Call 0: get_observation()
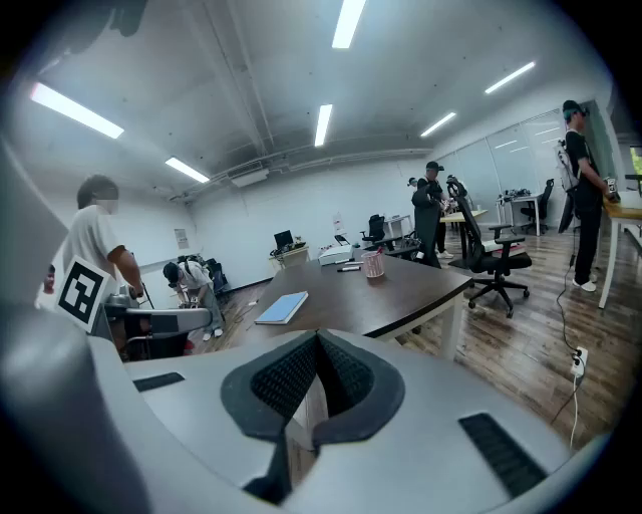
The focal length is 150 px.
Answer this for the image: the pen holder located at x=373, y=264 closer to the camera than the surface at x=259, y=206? Yes.
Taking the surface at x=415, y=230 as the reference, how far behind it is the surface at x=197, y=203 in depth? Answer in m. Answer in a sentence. Along the depth axis, the surface at x=197, y=203 lies beyond the surface at x=415, y=230 by 2.59m.
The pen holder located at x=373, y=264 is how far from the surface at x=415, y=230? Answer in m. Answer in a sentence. The distance separating the surface at x=415, y=230 and the pen holder located at x=373, y=264 is roughly 1.01m.
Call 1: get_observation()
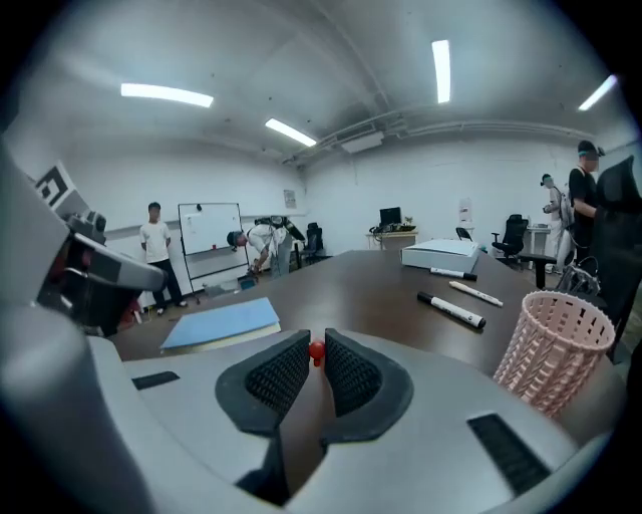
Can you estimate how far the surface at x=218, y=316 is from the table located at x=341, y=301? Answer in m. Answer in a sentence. The table located at x=341, y=301 and the surface at x=218, y=316 are 0.27m apart.
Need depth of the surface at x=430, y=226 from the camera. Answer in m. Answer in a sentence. Seen from the camera, the surface at x=430, y=226 lies at a depth of 2.83m.
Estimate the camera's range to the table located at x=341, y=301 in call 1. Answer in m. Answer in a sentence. The distance between the lens and the table located at x=341, y=301 in call 1 is 0.33m.
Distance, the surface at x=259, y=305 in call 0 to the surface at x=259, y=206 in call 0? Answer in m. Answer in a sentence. The 3D distance between the surface at x=259, y=305 in call 0 and the surface at x=259, y=206 in call 0 comes to 4.04m.
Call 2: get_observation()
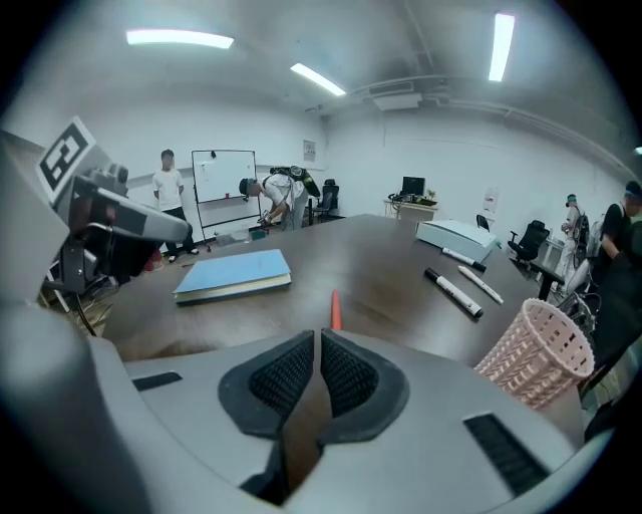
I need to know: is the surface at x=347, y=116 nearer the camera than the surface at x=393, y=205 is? No.
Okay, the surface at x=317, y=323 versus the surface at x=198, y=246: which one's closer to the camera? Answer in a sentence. Of the surface at x=317, y=323 and the surface at x=198, y=246, nearest the camera position is the surface at x=317, y=323.
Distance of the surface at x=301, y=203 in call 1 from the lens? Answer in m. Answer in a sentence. The surface at x=301, y=203 in call 1 is at a depth of 4.75m.
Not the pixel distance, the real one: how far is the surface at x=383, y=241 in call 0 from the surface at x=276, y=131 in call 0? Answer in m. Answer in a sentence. Taking depth into account, the surface at x=383, y=241 in call 0 and the surface at x=276, y=131 in call 0 are 3.48m apart.
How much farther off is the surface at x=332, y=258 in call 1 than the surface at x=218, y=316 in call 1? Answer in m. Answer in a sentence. Seen from the camera, the surface at x=332, y=258 in call 1 lies further off than the surface at x=218, y=316 in call 1 by about 0.56m.
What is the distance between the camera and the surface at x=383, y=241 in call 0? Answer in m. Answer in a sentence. The surface at x=383, y=241 in call 0 sits 1.56m from the camera.
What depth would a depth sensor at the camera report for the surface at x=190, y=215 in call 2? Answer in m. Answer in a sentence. The range from the camera to the surface at x=190, y=215 in call 2 is 2.32m.
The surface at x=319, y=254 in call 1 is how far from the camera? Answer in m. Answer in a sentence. The estimated depth of the surface at x=319, y=254 in call 1 from the camera is 4.80m.
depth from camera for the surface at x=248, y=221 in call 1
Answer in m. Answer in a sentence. The distance from the camera to the surface at x=248, y=221 in call 1 is 3.38m.
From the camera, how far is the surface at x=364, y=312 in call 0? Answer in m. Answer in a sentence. The photo places the surface at x=364, y=312 in call 0 at a depth of 0.43m.
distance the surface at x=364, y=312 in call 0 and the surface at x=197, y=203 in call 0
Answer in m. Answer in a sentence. Measured in 3D, the distance from the surface at x=364, y=312 in call 0 to the surface at x=197, y=203 in call 0 is 5.58m.
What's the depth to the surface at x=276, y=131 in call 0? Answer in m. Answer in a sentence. The surface at x=276, y=131 in call 0 lies at roughly 2.89m from the camera.
